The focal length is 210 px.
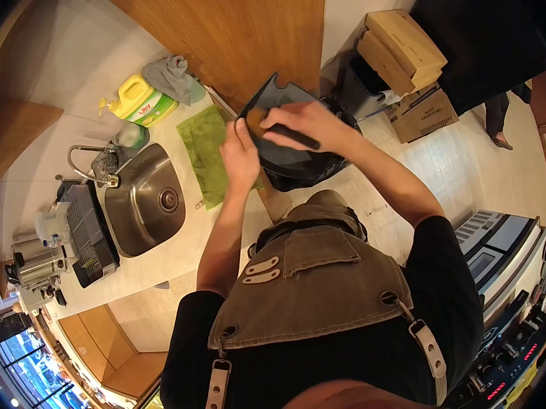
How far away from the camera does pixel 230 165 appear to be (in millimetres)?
378

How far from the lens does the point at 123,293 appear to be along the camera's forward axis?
703 mm

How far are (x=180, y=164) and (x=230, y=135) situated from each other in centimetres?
33.2

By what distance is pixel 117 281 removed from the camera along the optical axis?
27.82 inches

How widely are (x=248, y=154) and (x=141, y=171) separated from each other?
0.727 m

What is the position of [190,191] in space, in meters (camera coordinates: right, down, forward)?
(-0.258, -0.042, 0.619)

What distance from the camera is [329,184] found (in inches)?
57.56

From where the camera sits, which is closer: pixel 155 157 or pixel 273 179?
pixel 155 157

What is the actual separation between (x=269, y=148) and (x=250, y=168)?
0.073 metres

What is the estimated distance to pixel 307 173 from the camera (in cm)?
47.8

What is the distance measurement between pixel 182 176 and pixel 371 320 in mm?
627

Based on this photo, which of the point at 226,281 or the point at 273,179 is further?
the point at 273,179

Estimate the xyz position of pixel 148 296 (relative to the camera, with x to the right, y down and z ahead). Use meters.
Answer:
(-1.232, 0.921, 1.677)

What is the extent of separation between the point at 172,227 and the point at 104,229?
335 mm

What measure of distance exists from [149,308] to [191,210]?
187.1 cm

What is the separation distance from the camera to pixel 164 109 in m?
0.555

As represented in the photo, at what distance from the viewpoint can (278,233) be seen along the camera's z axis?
1.512 feet

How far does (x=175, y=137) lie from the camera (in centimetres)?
61.6

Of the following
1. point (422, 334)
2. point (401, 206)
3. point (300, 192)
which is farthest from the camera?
point (300, 192)

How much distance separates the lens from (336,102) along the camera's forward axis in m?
0.881

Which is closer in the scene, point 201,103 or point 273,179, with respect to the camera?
point 201,103

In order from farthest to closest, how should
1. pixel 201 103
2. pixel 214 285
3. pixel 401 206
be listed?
1. pixel 201 103
2. pixel 214 285
3. pixel 401 206

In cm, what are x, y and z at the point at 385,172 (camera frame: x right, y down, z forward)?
(20.0, -5.8, 33.2)
